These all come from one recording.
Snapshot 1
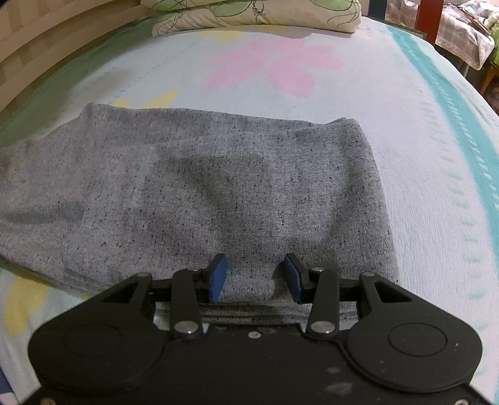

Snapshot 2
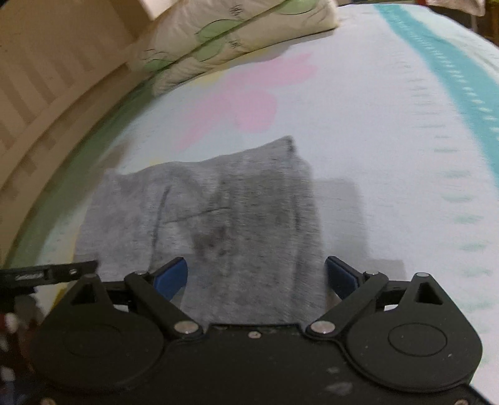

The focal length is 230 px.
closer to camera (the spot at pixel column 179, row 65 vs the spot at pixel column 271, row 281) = spot at pixel column 271, row 281
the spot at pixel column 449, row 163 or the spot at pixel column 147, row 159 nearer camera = spot at pixel column 449, row 163
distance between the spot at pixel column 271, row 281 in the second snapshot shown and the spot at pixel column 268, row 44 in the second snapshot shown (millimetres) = 573
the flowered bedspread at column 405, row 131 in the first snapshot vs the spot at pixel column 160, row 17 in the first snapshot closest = flowered bedspread at column 405, row 131 in the first snapshot
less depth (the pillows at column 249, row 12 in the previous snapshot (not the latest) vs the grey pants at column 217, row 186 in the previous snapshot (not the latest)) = grey pants
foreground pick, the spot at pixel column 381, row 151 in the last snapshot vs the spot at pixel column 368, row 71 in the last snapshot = spot at pixel column 381, row 151 in the last snapshot
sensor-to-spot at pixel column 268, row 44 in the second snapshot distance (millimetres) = 480
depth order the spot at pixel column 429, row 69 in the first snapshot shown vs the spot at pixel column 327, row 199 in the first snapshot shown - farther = spot at pixel column 429, row 69 in the first snapshot shown
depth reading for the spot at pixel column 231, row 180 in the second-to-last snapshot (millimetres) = 154
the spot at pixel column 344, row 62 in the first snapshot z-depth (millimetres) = 336
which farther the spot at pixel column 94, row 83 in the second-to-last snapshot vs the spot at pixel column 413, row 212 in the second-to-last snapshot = spot at pixel column 94, row 83 in the second-to-last snapshot
